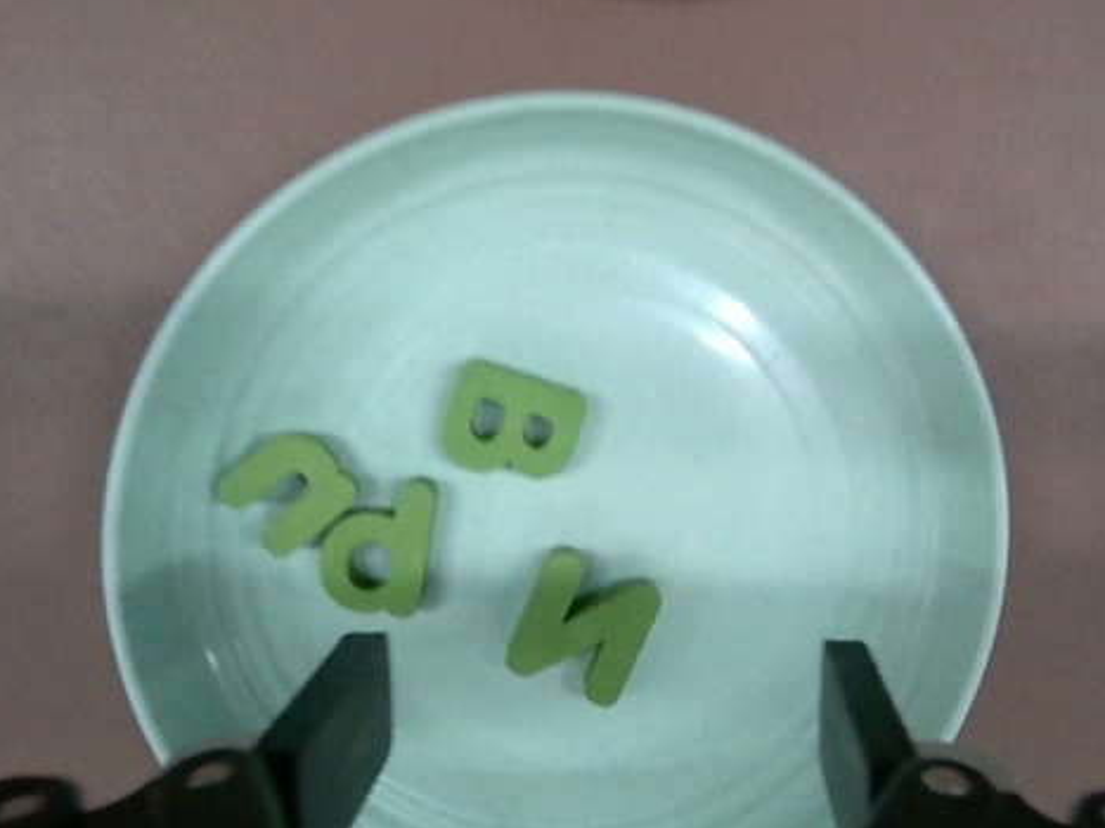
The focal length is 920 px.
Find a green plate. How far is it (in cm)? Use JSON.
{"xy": [916, 386], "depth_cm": 21.4}
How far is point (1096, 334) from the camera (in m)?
0.24
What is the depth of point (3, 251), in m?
0.21
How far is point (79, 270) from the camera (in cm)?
21.0
